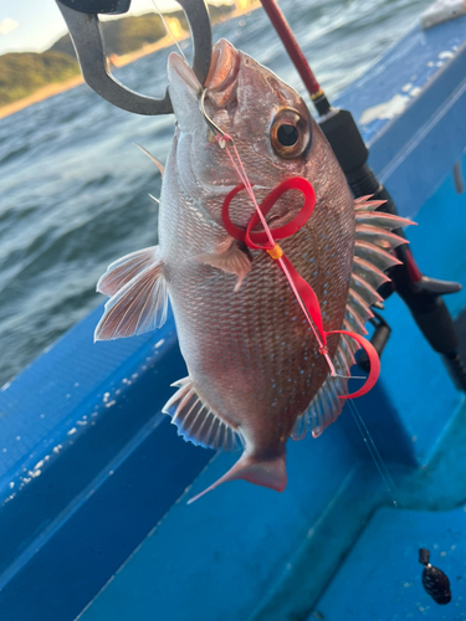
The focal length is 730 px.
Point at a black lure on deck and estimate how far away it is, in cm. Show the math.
Pixel: (434, 579)
Endpoints: (420, 549), (445, 602)
Apparent size = √((445 - 420)² + (602 - 549)²) = 59 px
True size ≈ 4.5 cm
Distance from the camera = focal length · true size / apparent size = 730 · 4.5 / 59 = 55.7 cm
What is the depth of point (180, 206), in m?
0.416
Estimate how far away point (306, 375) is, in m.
0.445
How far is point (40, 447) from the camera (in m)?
0.474
